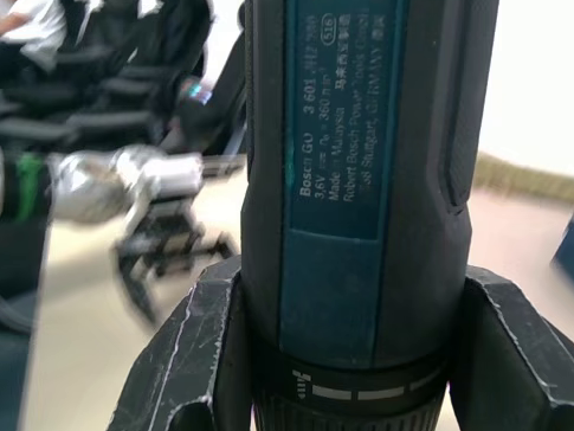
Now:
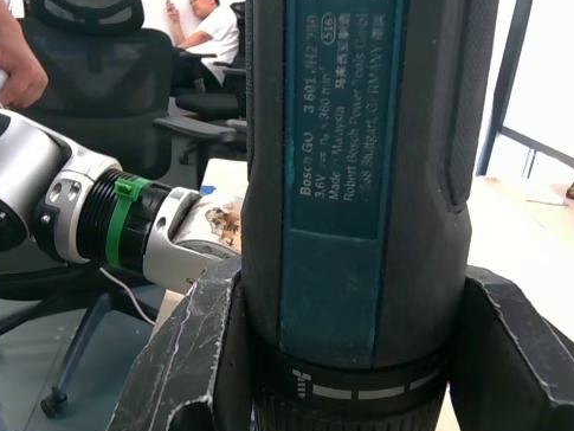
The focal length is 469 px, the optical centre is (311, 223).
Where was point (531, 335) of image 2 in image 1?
on the gripper
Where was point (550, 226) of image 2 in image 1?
hidden
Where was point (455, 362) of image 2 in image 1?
on the gripper
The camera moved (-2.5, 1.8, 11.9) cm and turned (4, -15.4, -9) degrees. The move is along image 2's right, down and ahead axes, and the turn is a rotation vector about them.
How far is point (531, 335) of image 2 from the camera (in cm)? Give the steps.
Match in image 1: it moves with the camera, so can't triangulate
Depth by eye ≈ 6.4 cm
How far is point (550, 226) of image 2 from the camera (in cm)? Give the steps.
Match in image 1: hidden, so can't triangulate
Depth by eye ≈ 52.4 cm
